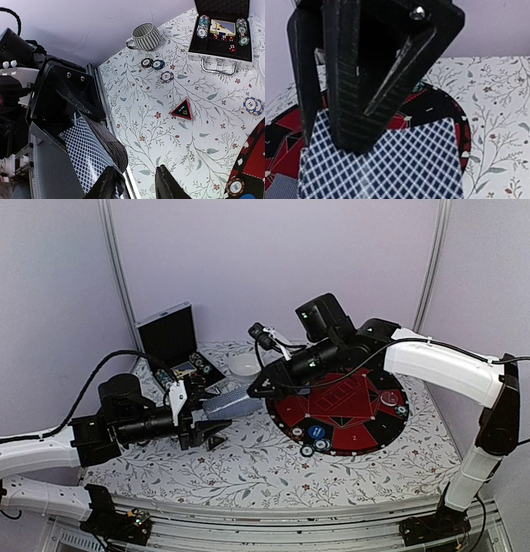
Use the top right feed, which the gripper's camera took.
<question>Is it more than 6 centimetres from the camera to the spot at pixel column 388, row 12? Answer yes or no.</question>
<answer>Yes.</answer>
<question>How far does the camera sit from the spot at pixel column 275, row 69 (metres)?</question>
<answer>Roughly 0.829 metres.</answer>
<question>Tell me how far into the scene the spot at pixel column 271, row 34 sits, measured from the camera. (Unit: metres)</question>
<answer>Roughly 0.809 metres.</answer>
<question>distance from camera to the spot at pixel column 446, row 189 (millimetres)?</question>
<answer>Roughly 101 millimetres.</answer>
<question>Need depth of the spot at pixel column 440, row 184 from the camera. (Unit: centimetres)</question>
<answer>Roughly 10.3 centimetres.</answer>
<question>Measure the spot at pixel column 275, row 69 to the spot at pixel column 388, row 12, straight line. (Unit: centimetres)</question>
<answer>Roughly 77.7 centimetres.</answer>
